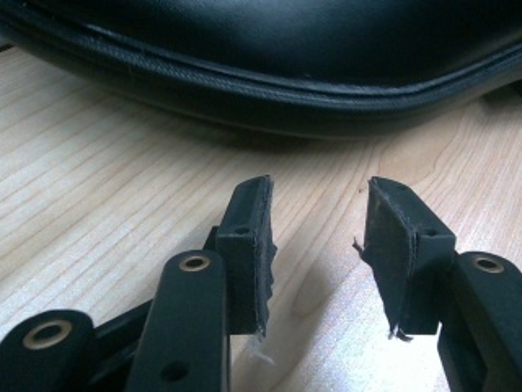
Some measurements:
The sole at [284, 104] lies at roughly 11 cm from the camera.
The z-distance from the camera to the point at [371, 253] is 10 cm.
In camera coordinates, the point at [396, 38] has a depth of 12 cm.
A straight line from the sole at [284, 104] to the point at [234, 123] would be 2 cm long.
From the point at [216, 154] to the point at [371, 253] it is 7 cm.
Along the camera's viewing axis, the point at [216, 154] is 14 cm out.
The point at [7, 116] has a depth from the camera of 14 cm.
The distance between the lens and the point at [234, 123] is 12 cm.
